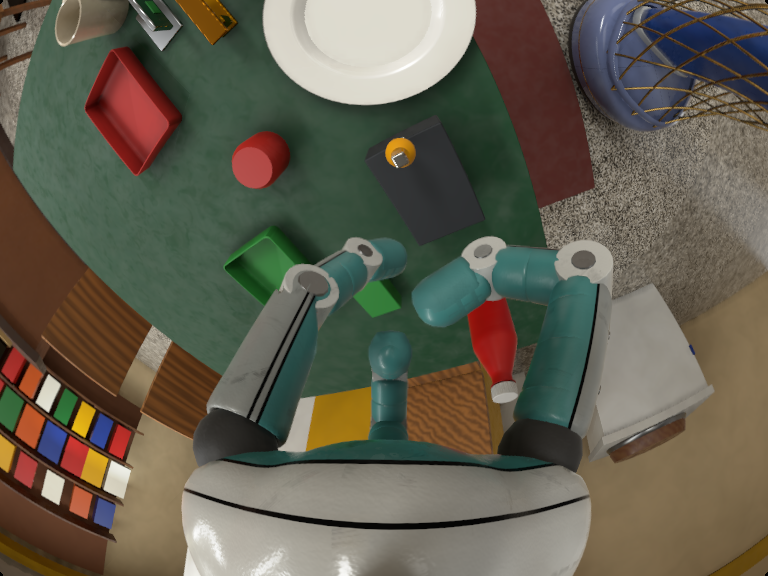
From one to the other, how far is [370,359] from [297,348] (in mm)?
52

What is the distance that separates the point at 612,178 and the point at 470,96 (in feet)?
4.069

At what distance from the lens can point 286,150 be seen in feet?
1.073

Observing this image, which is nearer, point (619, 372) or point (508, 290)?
point (508, 290)

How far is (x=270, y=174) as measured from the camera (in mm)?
311

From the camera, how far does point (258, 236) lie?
1.378 feet

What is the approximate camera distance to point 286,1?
0.611ft

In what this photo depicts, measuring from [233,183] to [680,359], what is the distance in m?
2.165

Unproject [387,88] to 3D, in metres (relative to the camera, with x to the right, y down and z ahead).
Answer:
(0.004, -0.220, 0.265)

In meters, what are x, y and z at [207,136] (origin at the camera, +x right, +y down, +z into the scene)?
(-0.249, -0.214, 0.313)

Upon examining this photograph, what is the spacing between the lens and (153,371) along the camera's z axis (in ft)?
9.638

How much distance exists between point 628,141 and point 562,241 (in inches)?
24.76

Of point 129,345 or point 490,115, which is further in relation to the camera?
point 129,345

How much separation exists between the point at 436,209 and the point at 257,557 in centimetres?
32.9

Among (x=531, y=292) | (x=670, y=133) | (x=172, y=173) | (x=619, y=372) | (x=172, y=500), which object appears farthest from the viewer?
(x=172, y=500)

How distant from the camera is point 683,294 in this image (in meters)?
1.444

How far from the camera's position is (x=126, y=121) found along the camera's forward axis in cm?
27.0

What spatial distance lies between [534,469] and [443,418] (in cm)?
133.6

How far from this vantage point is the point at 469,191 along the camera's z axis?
0.298 m

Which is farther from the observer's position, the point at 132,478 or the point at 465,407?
the point at 132,478

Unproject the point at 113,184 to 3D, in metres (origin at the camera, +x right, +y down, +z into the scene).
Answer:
(-0.517, -0.198, 0.350)

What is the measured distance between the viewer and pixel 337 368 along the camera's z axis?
72.5cm

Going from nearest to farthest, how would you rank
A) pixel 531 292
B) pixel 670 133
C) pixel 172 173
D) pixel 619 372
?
pixel 531 292 → pixel 172 173 → pixel 670 133 → pixel 619 372
